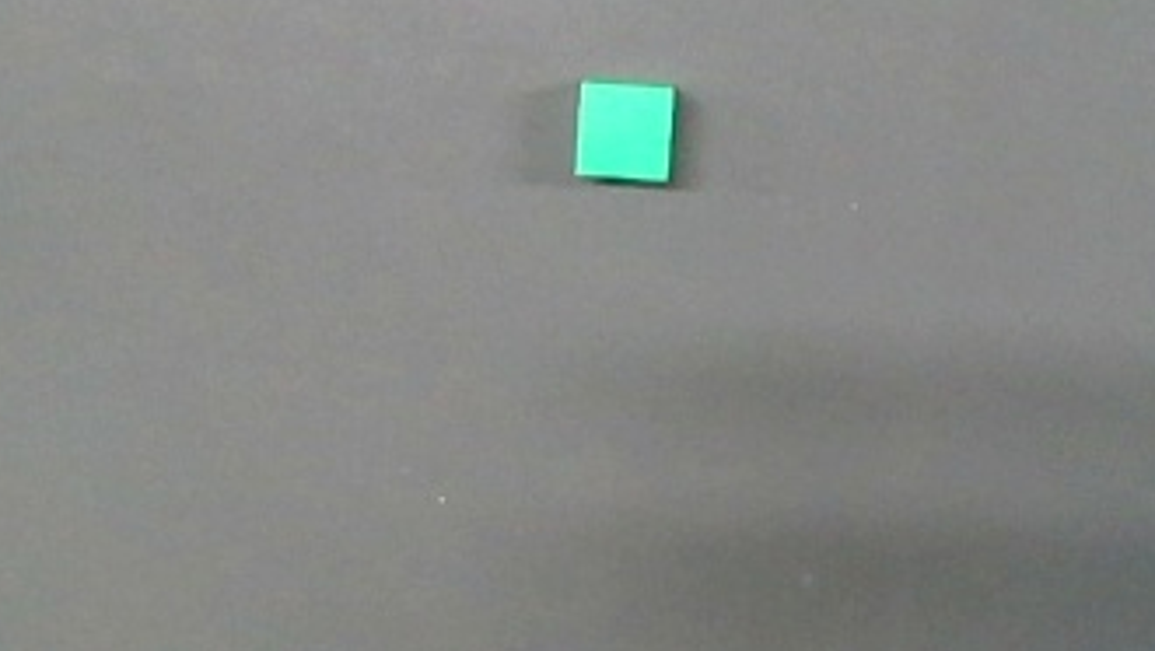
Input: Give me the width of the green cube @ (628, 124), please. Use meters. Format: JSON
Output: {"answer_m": 0.036}
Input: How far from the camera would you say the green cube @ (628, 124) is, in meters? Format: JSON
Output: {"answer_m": 0.513}
